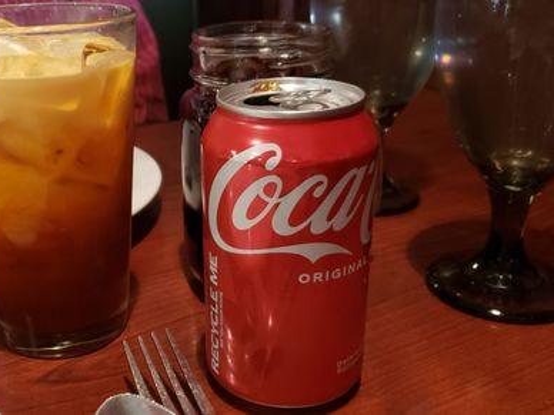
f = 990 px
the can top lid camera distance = 0.37 metres.
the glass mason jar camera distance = 0.43 metres.
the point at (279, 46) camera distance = 0.43 metres.
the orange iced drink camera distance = 0.40 metres.
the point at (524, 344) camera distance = 0.43 metres.
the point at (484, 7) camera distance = 0.42 metres.
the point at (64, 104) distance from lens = 0.39 metres.
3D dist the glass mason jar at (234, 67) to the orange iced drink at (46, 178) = 0.10 metres.
